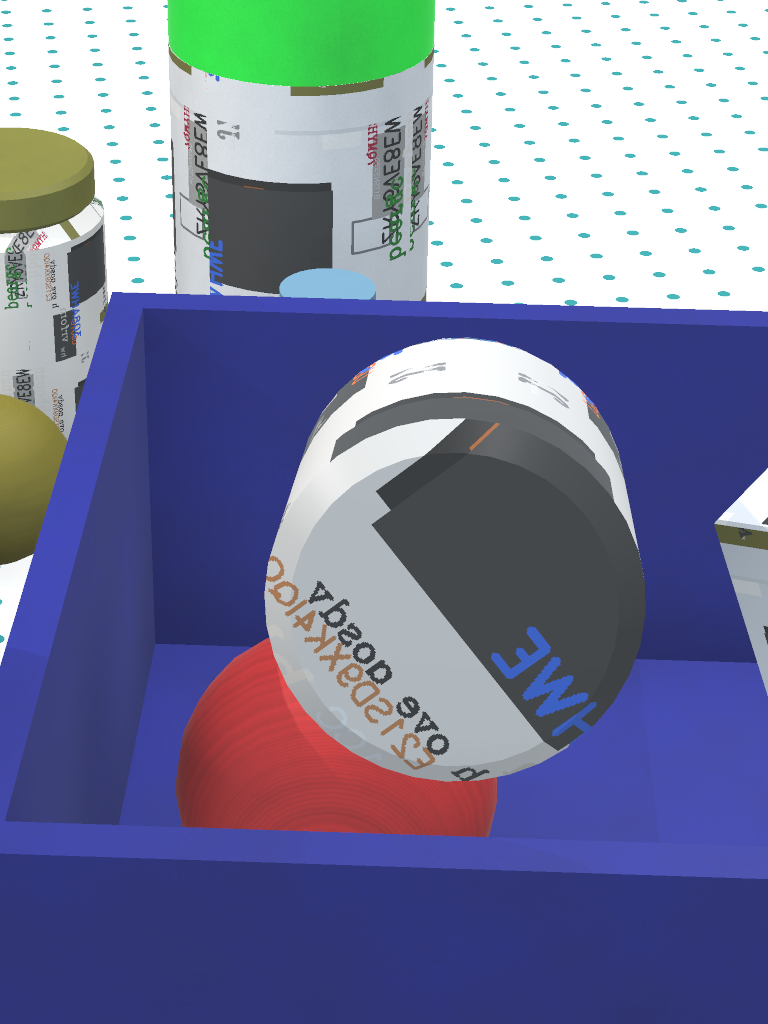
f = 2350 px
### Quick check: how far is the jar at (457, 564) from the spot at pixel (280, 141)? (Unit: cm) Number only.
28.6

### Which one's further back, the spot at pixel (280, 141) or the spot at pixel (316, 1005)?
spot at pixel (280, 141)

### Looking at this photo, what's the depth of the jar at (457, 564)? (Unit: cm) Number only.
50.1

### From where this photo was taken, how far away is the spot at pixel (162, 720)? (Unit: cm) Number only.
70.6

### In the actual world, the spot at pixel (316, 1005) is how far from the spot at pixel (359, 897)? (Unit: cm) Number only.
3.0

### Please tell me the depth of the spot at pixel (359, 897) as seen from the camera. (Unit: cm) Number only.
47.0

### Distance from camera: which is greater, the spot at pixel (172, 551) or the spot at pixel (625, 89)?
spot at pixel (625, 89)

